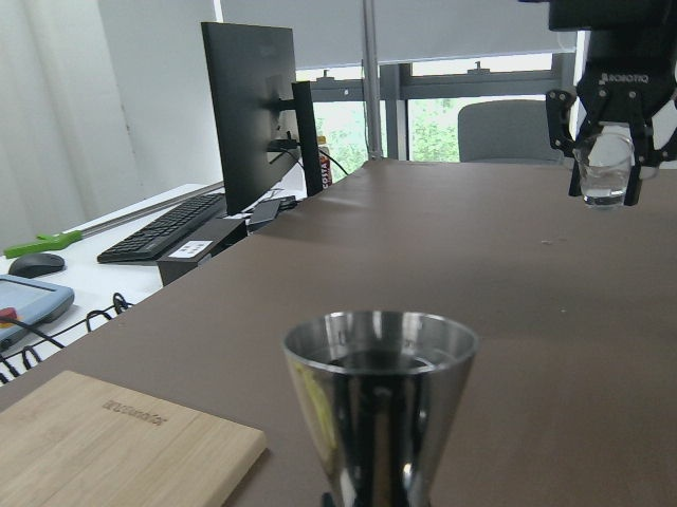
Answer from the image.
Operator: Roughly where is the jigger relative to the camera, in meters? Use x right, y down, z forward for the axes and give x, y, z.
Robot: (0.009, 0.026, 0.105)
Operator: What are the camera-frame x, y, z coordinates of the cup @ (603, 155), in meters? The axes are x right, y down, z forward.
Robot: (0.247, -0.094, 0.459)
